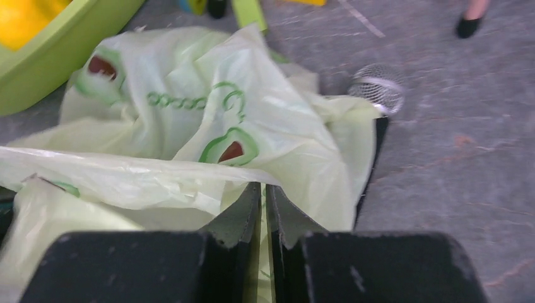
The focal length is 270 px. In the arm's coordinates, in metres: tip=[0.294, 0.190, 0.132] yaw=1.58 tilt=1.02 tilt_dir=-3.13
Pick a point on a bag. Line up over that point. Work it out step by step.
Bag: pixel (188, 104)
Going straight down, the gripper lands at: (265, 186)
Gap right in the image ≈ -0.061 m
Gap up in the image ≈ 0.066 m
Image right, in the arm's axes = (cos(yaw), sin(yaw)) = (cos(1.58), sin(1.58)) = (-0.009, 1.000)
Image up, in the arm's axes = (-sin(yaw), cos(yaw)) = (-1.000, -0.009)
Move = gap right × image right + gap up × image up = -0.061 × (-0.009, 1.000) + 0.066 × (-1.000, -0.009) = (-0.065, -0.062) m
New position = tip + move = (0.294, 0.190) + (-0.065, -0.062) = (0.229, 0.128) m
Distance to move = √((-0.065)² + (-0.062)²) = 0.090 m
Already lined up (within 0.02 m)? 0.090 ≥ 0.02, so no
